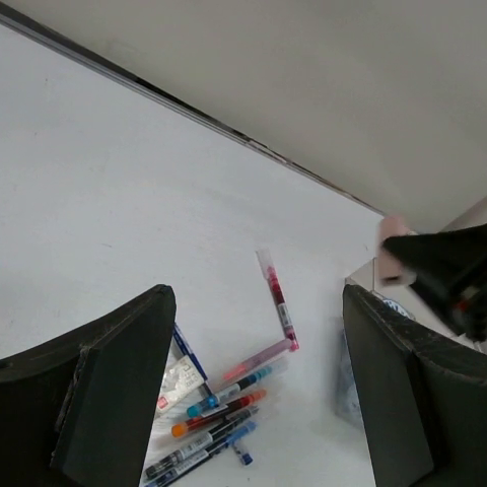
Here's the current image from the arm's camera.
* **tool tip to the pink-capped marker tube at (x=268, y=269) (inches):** 14.6
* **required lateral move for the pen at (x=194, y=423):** left
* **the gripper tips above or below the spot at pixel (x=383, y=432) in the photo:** above
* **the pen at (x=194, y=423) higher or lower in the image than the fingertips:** lower
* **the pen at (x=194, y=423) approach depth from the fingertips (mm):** 14
